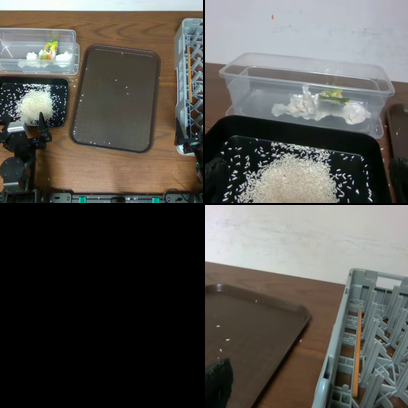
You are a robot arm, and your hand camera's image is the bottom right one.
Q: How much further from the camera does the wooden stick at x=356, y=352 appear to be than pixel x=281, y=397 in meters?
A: 0.051 metres
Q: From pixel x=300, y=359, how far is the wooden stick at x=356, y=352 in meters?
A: 0.098 metres
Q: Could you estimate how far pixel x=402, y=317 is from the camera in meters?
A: 0.313 metres
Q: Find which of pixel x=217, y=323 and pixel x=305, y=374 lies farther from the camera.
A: Pixel x=217, y=323
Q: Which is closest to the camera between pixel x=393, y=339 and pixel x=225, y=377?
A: Pixel x=225, y=377
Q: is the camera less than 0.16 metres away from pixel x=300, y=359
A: No
